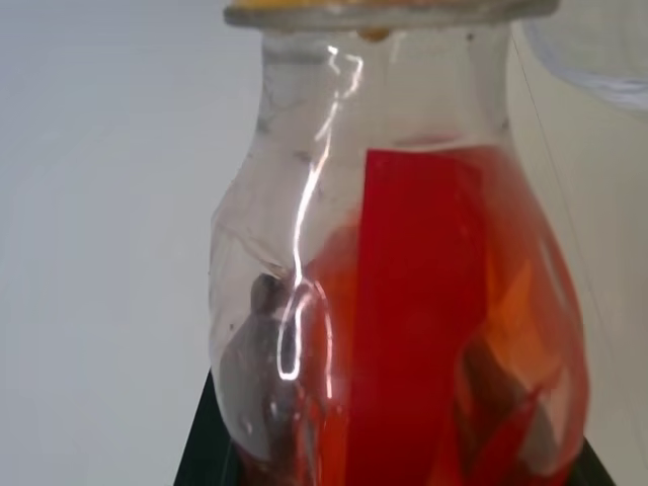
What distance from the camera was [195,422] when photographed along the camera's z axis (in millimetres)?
65
